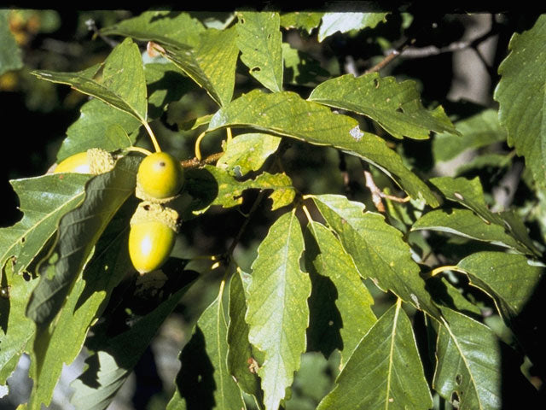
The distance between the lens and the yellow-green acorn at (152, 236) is 10.6 in.
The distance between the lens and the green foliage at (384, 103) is 11.9 in.
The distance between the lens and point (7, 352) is 11.8 in.
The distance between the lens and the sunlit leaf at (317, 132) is 10.9 in.
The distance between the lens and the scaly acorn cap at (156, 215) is 10.7 in.
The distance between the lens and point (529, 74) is 12.7 in.
